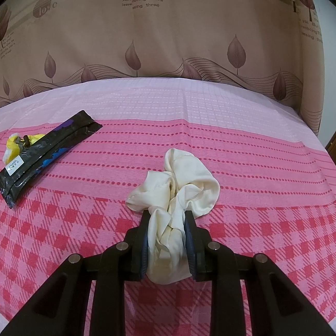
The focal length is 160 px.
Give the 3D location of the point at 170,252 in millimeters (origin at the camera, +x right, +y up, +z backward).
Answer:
(2, -51, -87)

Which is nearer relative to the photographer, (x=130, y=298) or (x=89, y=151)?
(x=130, y=298)

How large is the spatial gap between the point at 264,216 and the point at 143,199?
115 mm

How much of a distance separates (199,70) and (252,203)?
35.1 centimetres

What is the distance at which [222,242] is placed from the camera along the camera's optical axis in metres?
0.113

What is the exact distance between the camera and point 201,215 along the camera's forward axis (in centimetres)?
12.4

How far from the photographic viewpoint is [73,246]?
0.101 metres

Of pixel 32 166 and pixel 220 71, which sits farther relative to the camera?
pixel 220 71

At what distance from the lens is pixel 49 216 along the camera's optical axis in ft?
0.378

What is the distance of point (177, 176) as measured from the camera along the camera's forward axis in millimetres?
124

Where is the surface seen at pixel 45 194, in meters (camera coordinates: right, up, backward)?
(-0.130, -0.027, -0.131)

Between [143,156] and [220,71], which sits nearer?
[143,156]

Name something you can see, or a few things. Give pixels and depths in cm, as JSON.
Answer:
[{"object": "pink checked tablecloth", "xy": [271, 232], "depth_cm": 11.7}, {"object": "crumpled cream cloth", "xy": [183, 178], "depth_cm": 12.3}, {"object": "black packet", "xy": [46, 152], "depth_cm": 14.6}]

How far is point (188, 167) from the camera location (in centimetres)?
12.8

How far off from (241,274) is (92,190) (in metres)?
0.140

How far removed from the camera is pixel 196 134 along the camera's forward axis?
0.674 feet

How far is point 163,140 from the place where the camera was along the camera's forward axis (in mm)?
193

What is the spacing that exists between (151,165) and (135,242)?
0.312 ft
